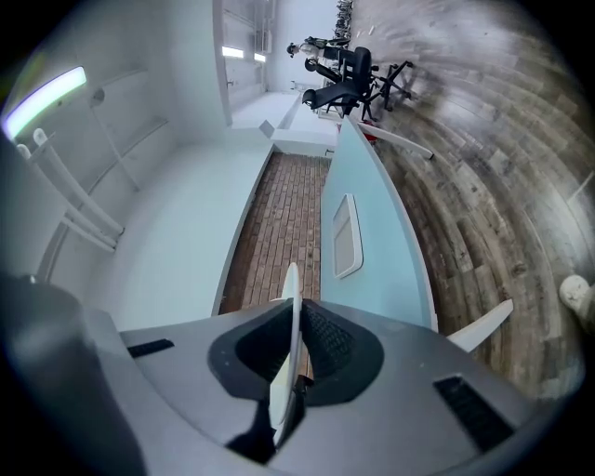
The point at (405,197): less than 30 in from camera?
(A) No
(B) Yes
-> (A)
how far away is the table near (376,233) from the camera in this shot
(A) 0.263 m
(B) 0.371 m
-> (B)
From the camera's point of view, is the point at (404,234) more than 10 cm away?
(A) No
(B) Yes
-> (B)
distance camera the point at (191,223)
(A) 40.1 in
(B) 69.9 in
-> (A)
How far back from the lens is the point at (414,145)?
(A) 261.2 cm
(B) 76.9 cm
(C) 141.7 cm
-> (B)
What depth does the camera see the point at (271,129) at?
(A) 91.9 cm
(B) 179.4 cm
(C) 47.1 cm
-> (B)
